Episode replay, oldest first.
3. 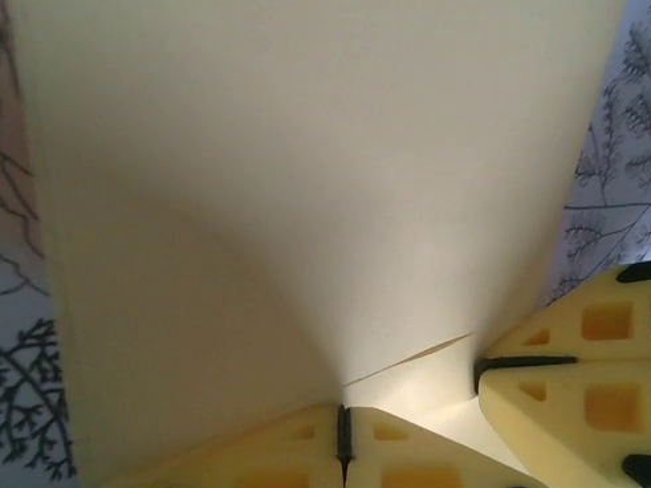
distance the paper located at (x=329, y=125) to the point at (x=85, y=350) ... 4 cm
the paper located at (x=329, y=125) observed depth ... 7 cm
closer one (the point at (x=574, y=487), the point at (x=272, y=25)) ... The point at (x=272, y=25)
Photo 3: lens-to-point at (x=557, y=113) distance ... 10 cm
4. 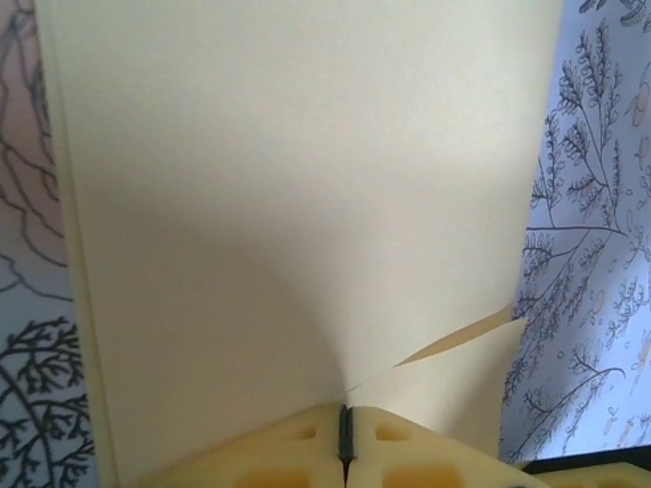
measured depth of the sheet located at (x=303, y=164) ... 7 cm
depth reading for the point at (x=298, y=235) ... 8 cm
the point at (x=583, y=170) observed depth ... 14 cm
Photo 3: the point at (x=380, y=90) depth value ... 7 cm
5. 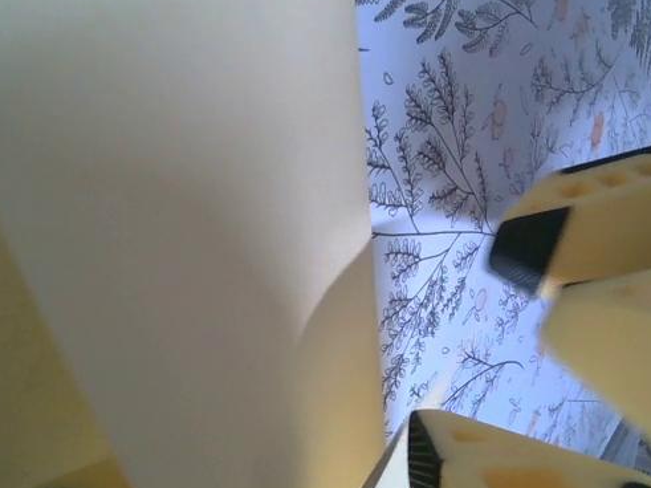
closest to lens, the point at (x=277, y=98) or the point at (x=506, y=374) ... The point at (x=277, y=98)
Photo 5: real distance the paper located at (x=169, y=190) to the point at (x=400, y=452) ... 13 cm
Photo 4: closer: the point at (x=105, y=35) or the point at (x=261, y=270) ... The point at (x=105, y=35)
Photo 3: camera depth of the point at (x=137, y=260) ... 6 cm
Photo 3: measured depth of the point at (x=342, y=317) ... 9 cm
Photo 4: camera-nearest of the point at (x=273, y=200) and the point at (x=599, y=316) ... The point at (x=273, y=200)
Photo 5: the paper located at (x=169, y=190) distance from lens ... 8 cm
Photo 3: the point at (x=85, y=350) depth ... 6 cm
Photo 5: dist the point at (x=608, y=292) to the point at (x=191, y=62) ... 9 cm
